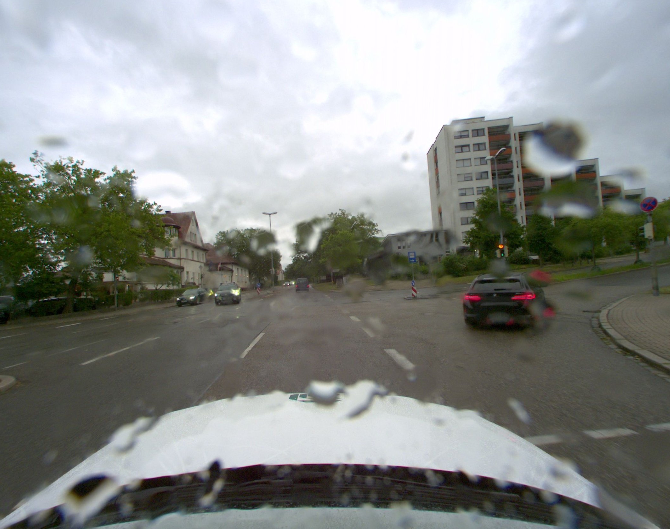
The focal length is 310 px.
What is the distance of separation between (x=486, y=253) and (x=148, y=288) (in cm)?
4130

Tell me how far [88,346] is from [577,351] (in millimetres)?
11512

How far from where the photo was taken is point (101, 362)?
19.5 feet

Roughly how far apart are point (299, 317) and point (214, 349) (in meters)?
5.79

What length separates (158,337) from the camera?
9235 mm

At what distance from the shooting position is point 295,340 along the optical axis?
310 inches

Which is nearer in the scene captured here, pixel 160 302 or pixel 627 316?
pixel 627 316

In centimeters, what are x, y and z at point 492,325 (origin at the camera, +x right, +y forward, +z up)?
(391, 811, -153)

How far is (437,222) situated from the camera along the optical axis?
67.8 metres

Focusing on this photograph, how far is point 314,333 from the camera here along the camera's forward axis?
8.78 metres

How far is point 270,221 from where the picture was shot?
40.2 m

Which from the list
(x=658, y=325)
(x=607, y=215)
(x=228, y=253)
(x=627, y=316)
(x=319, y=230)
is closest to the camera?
(x=658, y=325)

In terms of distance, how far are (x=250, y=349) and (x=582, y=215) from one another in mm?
32405

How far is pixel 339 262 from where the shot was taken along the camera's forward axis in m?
49.3

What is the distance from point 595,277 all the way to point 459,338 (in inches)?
1031

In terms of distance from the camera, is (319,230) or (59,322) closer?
(59,322)

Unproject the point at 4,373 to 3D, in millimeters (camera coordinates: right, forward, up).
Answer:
(-5113, 4307, -1656)

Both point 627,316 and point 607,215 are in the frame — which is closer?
point 627,316

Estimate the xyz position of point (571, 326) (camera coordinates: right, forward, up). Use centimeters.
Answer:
(618, 865, -163)

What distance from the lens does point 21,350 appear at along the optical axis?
4.46 meters

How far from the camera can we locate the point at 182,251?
45.2m

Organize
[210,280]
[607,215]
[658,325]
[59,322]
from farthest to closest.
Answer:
[210,280] → [607,215] → [59,322] → [658,325]

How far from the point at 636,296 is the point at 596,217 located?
60.6 feet
